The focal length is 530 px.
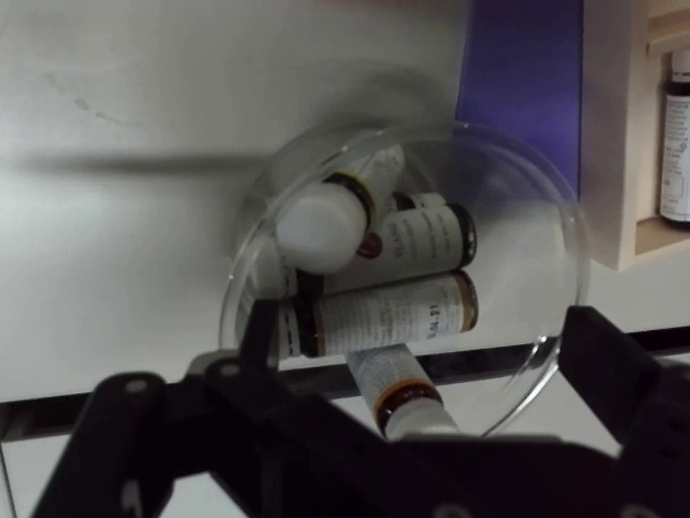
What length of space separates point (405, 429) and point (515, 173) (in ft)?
0.397

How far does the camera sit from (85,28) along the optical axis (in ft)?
0.550

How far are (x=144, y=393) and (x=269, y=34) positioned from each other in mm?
134

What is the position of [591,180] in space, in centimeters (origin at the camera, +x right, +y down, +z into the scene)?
(10.9, -3.5, 23.9)

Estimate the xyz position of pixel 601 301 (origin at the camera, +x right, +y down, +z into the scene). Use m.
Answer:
(0.136, 0.023, 0.286)

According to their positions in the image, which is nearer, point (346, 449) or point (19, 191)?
point (346, 449)

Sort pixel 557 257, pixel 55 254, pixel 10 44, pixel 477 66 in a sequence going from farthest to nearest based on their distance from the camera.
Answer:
pixel 557 257
pixel 477 66
pixel 55 254
pixel 10 44

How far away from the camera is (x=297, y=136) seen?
0.201 metres

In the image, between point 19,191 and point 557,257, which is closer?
point 19,191

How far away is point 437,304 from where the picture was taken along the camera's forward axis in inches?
7.41

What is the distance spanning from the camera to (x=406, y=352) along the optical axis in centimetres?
20.4

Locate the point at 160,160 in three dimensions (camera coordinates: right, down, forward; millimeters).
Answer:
(-67, -36, 189)

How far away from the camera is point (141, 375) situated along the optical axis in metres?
0.109

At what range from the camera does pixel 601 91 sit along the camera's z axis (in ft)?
0.711

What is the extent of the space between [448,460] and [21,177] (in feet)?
0.552

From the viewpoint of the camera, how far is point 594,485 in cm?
8.5

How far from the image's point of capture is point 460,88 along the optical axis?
21.3 cm

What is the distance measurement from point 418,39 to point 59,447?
22.4 centimetres

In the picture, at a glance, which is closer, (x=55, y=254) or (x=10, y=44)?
(x=10, y=44)

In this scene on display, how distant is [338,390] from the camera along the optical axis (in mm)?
253

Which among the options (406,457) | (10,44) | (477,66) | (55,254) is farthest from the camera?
(477,66)

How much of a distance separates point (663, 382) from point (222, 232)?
6.01 inches
